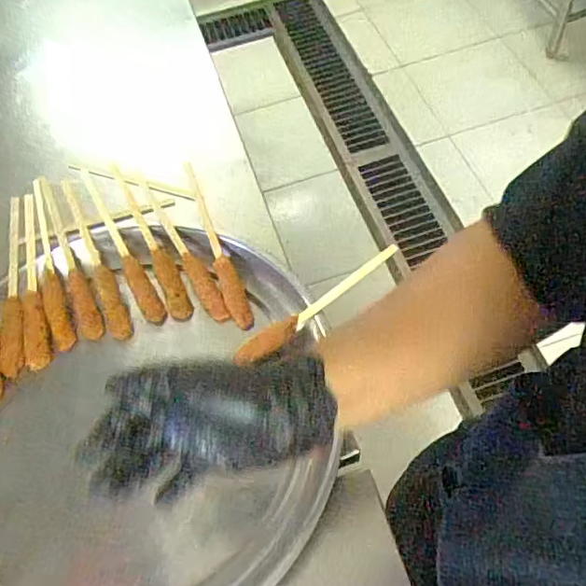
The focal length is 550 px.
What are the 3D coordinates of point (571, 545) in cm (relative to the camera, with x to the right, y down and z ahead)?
(16.0, 14.5, 31.5)

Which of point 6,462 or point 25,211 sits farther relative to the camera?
point 25,211

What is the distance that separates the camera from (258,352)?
0.553m

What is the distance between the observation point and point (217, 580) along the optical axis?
48.2cm

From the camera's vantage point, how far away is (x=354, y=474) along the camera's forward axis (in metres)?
0.516

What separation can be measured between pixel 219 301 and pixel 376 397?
28.8 centimetres

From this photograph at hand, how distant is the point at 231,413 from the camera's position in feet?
1.103

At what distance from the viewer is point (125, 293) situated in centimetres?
61.8

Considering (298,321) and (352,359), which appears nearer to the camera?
(352,359)

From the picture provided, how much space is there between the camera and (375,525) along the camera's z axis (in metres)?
0.502

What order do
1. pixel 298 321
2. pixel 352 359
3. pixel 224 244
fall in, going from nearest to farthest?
pixel 352 359 < pixel 298 321 < pixel 224 244

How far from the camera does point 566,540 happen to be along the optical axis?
0.317 meters

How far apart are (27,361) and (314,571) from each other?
371 millimetres

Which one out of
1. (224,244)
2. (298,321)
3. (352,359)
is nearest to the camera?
(352,359)

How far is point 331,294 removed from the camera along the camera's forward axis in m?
0.568

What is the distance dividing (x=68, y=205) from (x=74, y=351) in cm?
18.8

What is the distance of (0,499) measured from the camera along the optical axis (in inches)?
21.60

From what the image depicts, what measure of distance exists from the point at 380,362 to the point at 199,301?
304 mm

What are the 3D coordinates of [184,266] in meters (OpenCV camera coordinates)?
(-0.125, -0.031, 0.632)

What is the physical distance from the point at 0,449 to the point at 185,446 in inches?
12.42

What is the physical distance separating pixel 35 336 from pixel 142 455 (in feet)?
0.974

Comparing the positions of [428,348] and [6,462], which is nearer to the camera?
[428,348]

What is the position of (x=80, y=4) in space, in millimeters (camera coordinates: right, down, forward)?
(-463, -630, 1195)
